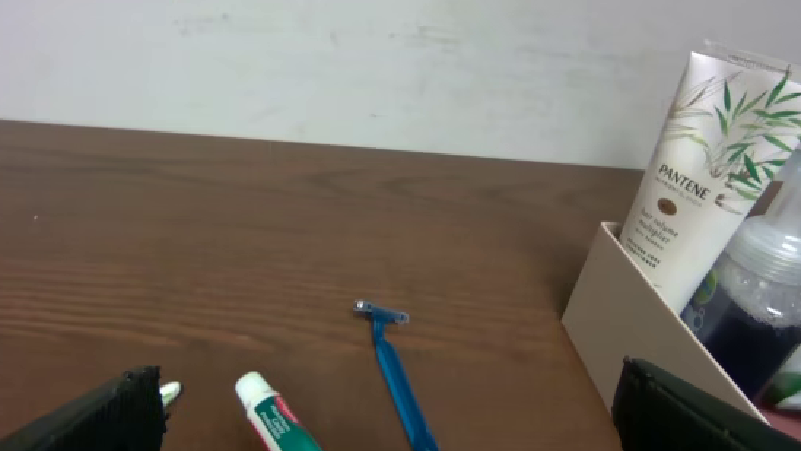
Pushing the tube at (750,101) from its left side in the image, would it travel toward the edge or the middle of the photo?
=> the edge
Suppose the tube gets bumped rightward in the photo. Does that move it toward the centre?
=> no
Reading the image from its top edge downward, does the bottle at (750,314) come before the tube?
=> no
